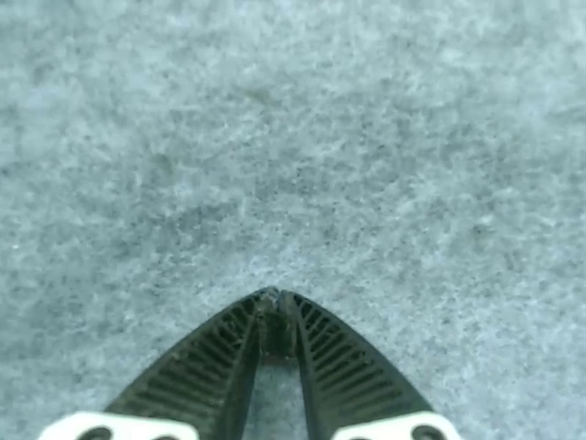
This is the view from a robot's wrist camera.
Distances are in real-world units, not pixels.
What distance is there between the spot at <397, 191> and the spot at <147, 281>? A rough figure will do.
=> Around 7 cm
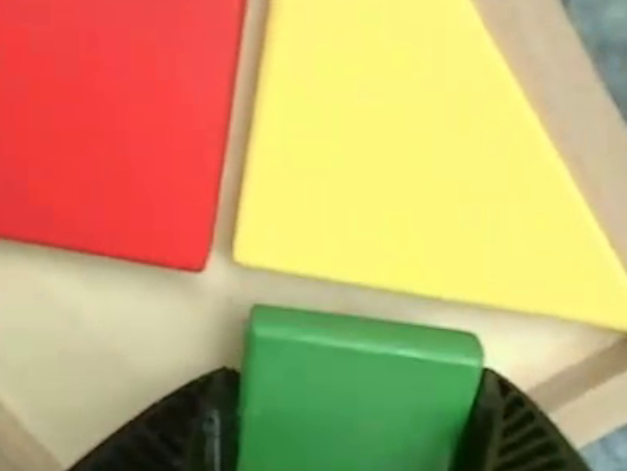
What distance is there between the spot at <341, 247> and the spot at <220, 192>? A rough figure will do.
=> Around 2 cm
